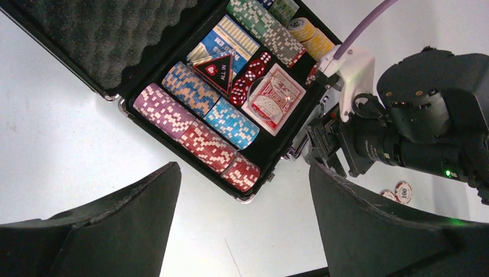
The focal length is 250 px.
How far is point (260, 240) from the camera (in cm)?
36.8
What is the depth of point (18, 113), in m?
0.287
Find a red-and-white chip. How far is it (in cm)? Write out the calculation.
Position in the image: (241, 174)
Edge pixels: (230, 165), (254, 182)
Apparent span = sqrt((254 - 230)**2 + (182 - 165)**2) = 29 px
Physical span ~ 3.8 cm
Distance from the camera = focal length * physical span / apparent span = 250 * 3.8 / 29 = 32.8 cm
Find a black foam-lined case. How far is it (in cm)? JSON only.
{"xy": [119, 40], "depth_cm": 24.9}
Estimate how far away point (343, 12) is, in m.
0.448
